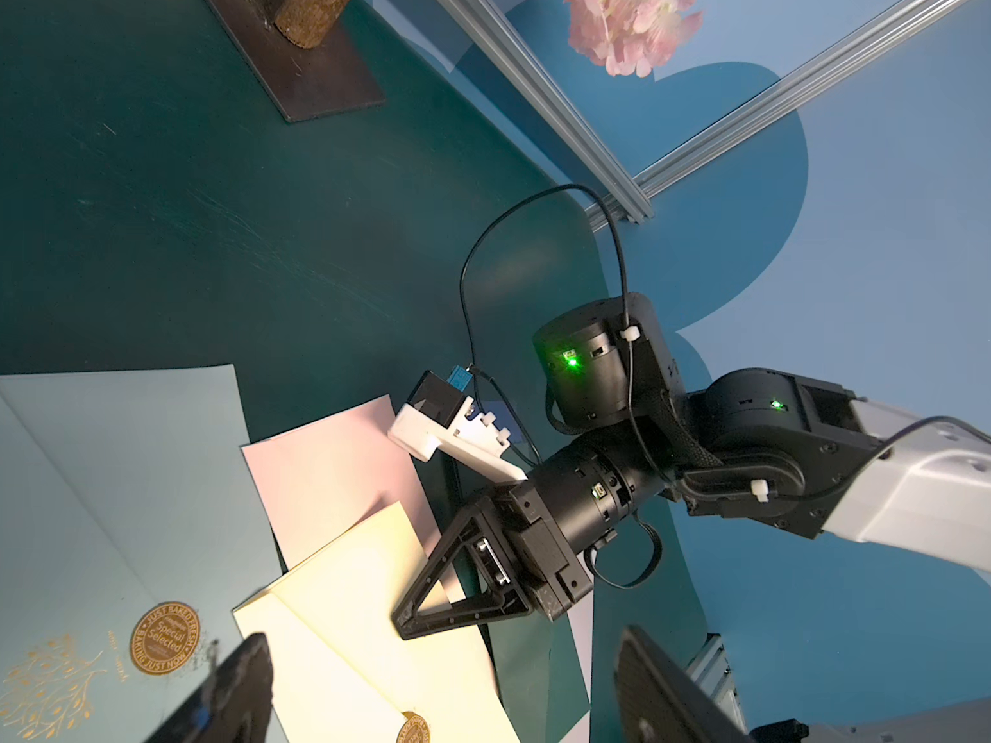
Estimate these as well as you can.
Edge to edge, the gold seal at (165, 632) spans 1.0 inches.
